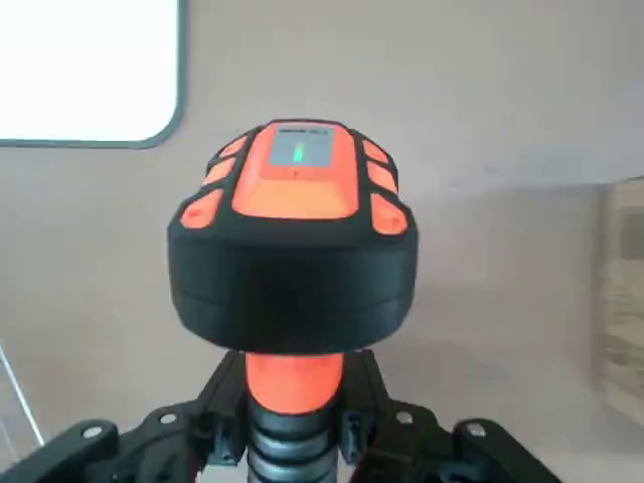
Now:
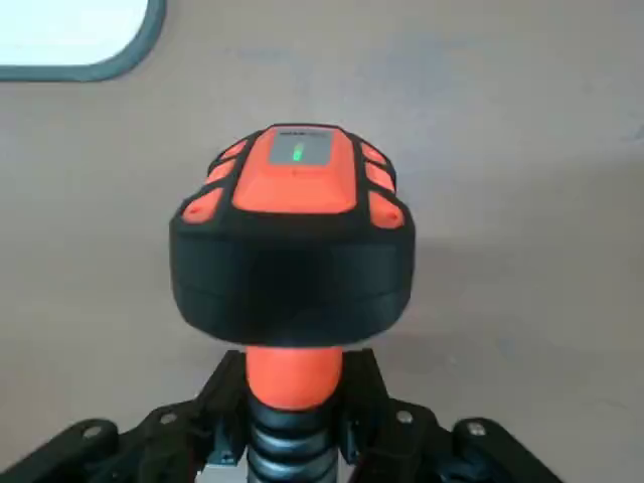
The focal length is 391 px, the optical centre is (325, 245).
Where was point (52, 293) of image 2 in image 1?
[106, 272]
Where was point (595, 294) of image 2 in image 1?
[432, 276]
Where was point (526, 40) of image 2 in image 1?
[386, 128]
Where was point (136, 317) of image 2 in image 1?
[156, 287]
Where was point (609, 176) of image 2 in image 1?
[437, 206]
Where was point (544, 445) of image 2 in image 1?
[405, 371]
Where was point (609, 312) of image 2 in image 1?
[441, 288]
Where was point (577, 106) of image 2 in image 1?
[417, 165]
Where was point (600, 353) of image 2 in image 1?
[437, 313]
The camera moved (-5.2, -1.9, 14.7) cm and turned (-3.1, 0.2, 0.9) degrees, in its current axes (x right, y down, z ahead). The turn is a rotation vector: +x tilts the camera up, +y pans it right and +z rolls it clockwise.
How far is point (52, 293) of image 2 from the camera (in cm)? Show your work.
Same point in image 1: (106, 272)
Lens distortion: small
With the camera's turn undone = (106, 272) rotated by (3.1, -0.2, -0.9) degrees = (105, 254)
Disparity in x = 105 - 52 = 53 px
Pixels from centre = 105 - 325 = -220 px
Depth = (focal length * move right - pixels from centre * move ahead) / disparity = (391 * (-5.2) - (-220) * 14.7) / 53 = (-2033.2 - (-3234)) / 53 = 1200.8 / 53 = 22.7 cm
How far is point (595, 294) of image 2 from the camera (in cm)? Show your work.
Same point in image 1: (432, 276)
Lens distortion: small
With the camera's turn undone = (432, 276) rotated by (3.1, -0.2, -0.9) degrees = (431, 253)
Disparity in x = 431 - 595 = -164 px
Pixels from centre = 431 - 325 = 106 px
Depth = (focal length * move right - pixels from centre * move ahead) / disparity = (391 * (-5.2) - 106 * 14.7) / (-164) = (-2033.2 - 1558.2) / (-164) = -3591.4 / (-164) = 21.9 cm
